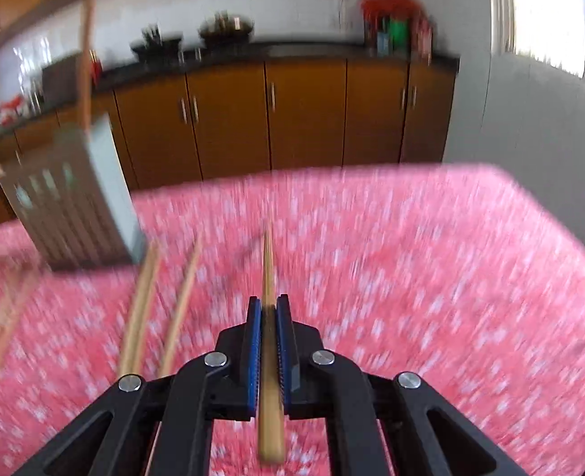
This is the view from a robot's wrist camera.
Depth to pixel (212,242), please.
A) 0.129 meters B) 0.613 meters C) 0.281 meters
C) 0.281 meters
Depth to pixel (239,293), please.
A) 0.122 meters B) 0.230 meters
B) 0.230 meters
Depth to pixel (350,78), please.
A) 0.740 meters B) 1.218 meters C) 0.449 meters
B) 1.218 meters
